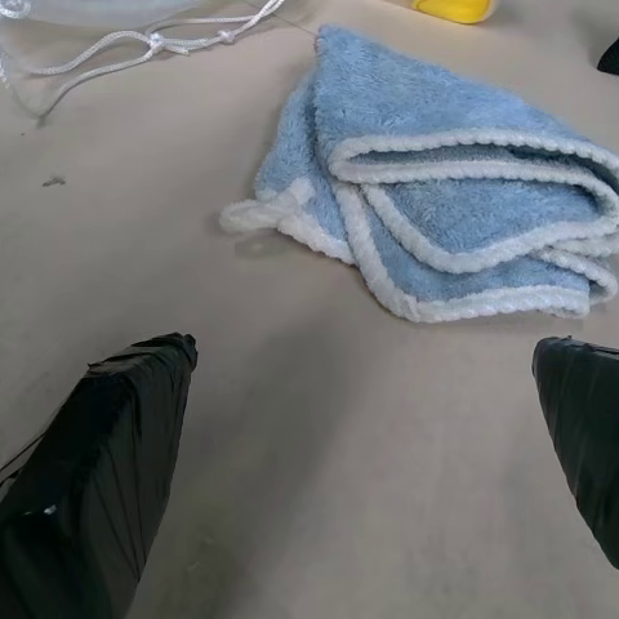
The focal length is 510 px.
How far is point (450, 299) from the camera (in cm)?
18.9
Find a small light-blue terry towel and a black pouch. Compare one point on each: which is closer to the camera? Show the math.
Small light-blue terry towel: at (410, 170), depth ≈ 20.2 cm
Black pouch: at (101, 454), depth ≈ 6.2 cm
Comparison: 6.2 < 20.2
Closer: black pouch
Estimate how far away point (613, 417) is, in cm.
7.5
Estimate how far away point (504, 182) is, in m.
0.20
